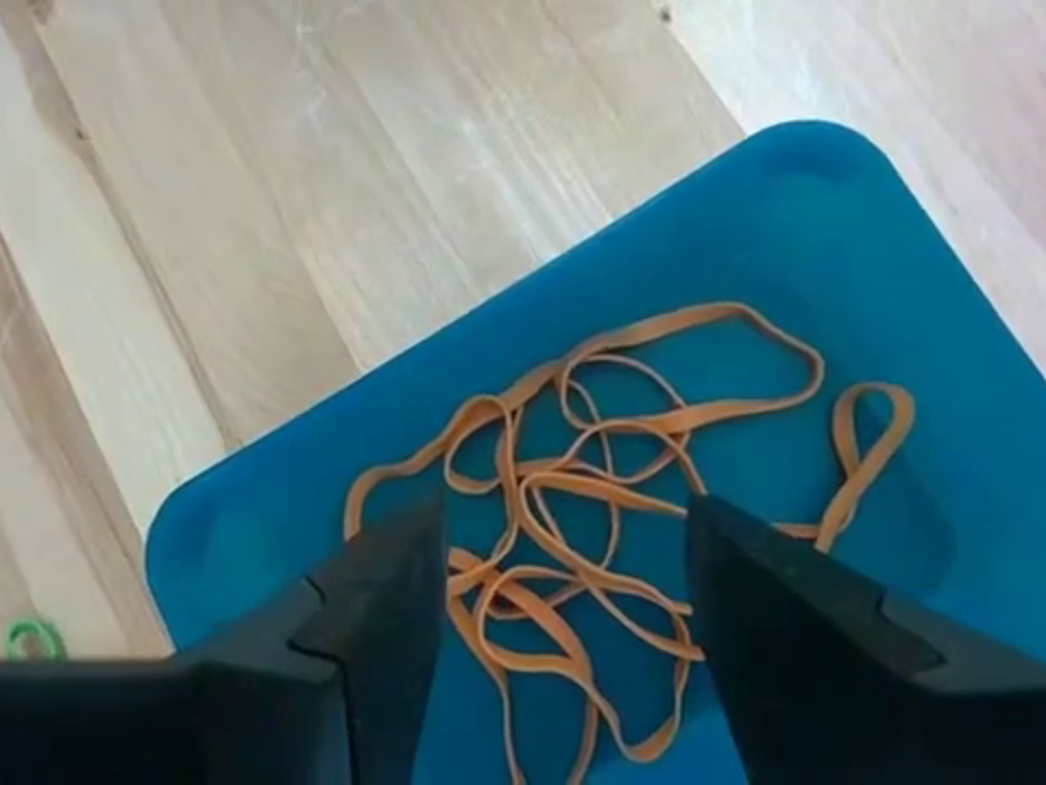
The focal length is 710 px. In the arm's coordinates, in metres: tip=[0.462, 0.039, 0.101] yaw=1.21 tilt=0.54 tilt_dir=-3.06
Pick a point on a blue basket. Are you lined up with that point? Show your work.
Blue basket: pixel (940, 437)
Where the gripper would land: (626, 502)
Gap right in the picture ≈ 0.081 m
Gap up in the picture ≈ 0.018 m
Picture right, in the arm's axes = (cos(yaw), sin(yaw)) = (cos(1.21), sin(1.21)) = (0.353, 0.936)
Picture up, in the arm's axes = (-sin(yaw), cos(yaw)) = (-0.936, 0.353)
Move = gap right × picture right + gap up × picture up = 0.081 × (0.353, 0.936) + 0.018 × (-0.936, 0.353) = (0.012, 0.082) m
Target = tip + move = (0.462, 0.039) + (0.012, 0.082) = (0.474, 0.121) m
Length of the move = √(0.012² + 0.082²) = 0.083 m
Lined up (within 0.02 m)? 0.083 ≥ 0.02, so no
